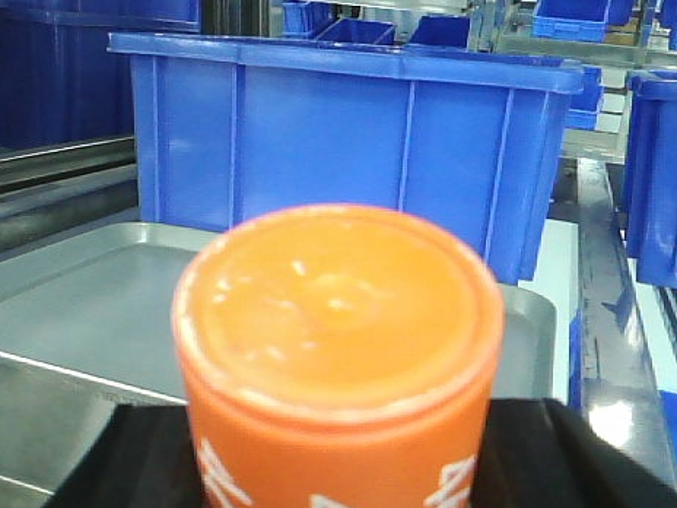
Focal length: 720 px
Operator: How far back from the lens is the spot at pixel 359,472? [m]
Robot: 0.082 m
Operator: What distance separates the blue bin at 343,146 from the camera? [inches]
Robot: 21.1 in
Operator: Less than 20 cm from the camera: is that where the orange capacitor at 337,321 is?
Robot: yes
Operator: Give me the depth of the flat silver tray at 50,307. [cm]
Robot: 45.7 cm
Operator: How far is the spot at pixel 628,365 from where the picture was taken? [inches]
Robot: 16.2 in
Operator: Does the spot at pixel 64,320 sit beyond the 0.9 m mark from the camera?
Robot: no
